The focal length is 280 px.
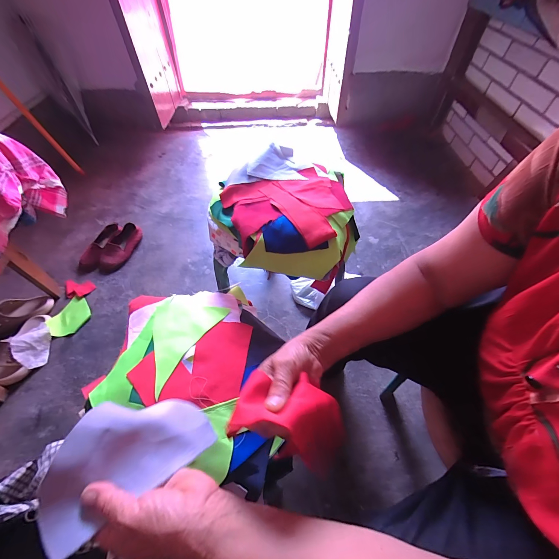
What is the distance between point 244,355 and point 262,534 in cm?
25.8

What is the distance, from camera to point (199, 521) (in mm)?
222

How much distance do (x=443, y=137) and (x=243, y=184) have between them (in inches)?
59.37

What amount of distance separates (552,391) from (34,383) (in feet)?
3.568

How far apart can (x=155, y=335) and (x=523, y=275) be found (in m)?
0.513

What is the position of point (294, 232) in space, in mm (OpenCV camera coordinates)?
(27, -87, 508)

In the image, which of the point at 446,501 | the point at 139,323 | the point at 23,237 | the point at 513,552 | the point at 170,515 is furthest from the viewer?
the point at 23,237

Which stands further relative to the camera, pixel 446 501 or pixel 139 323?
pixel 139 323

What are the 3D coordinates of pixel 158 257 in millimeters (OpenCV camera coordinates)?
(-464, -85, 1058)

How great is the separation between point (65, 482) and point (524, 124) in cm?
157.8

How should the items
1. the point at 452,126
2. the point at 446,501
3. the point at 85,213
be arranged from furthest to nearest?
the point at 452,126
the point at 85,213
the point at 446,501

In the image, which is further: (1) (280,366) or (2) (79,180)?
(2) (79,180)

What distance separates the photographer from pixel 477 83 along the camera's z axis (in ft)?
4.249

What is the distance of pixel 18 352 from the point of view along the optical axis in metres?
0.773

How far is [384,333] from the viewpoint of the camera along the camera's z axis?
1.185 ft

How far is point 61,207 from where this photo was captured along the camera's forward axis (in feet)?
2.972

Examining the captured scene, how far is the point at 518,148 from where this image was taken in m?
1.066

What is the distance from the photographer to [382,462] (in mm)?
647

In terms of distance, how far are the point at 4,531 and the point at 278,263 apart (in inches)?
30.32

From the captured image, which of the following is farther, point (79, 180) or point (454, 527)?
point (79, 180)

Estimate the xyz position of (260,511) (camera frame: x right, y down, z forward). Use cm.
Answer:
(-1.7, 20.7, 24.6)

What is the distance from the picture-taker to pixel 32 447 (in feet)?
2.222

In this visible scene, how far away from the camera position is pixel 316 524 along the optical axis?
0.245 metres
